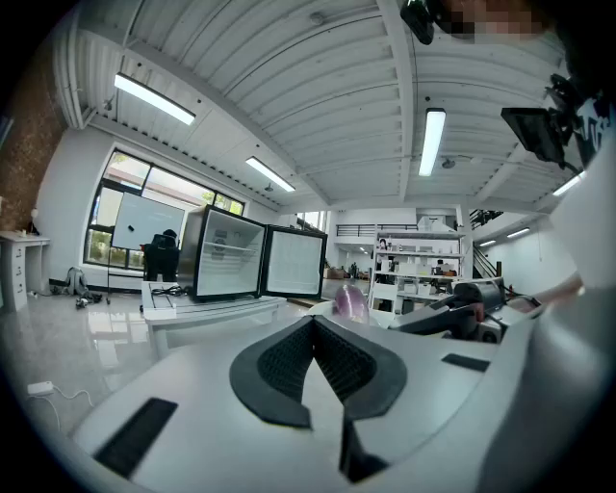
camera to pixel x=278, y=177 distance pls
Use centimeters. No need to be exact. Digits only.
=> 262
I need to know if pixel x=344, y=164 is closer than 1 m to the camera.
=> Nope.
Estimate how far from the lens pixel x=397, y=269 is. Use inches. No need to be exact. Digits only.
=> 107
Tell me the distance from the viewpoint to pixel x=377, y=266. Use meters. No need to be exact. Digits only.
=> 3.04
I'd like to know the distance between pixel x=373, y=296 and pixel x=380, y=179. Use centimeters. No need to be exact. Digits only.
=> 238
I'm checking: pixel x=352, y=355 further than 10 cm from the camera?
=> Nope.
